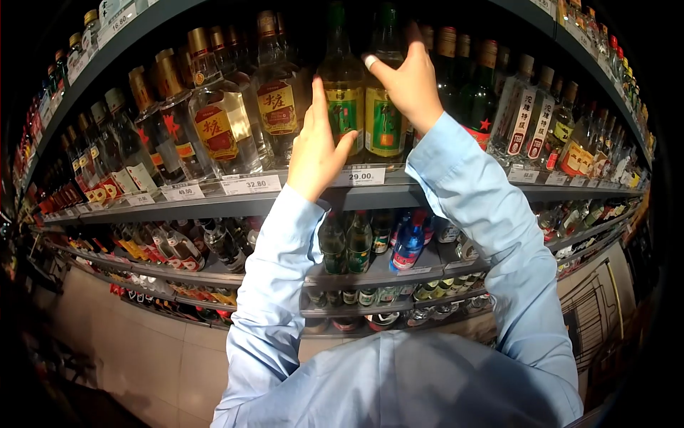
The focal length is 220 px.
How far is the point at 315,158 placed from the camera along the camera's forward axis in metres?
0.261

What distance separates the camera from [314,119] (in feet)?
0.865

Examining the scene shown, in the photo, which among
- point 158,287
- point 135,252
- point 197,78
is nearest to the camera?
point 197,78

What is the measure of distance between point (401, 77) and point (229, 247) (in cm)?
55.8

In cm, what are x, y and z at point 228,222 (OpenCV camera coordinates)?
(-27.8, 3.0, 55.3)

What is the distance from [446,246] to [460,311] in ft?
2.498

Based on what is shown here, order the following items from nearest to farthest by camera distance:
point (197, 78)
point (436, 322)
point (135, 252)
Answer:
point (197, 78), point (135, 252), point (436, 322)

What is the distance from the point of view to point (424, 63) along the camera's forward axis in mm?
187

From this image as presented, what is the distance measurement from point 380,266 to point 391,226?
5.09 inches

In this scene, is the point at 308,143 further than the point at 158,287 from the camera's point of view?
No

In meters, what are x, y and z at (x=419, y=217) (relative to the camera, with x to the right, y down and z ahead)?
(0.197, 0.014, 0.458)

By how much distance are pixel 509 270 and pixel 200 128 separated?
0.460m

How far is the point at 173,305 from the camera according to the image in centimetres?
99.0

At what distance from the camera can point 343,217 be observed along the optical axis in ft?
1.606

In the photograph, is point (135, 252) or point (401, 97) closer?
point (401, 97)

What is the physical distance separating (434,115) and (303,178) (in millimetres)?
172

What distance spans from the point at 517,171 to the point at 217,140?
1.677 feet

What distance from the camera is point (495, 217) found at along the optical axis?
7.94 inches

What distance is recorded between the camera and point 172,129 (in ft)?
0.831

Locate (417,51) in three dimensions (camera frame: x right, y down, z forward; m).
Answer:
(0.099, -0.181, 0.185)

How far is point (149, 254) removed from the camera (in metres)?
0.601

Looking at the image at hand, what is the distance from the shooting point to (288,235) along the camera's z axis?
0.879 ft

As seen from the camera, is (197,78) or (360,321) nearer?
(197,78)
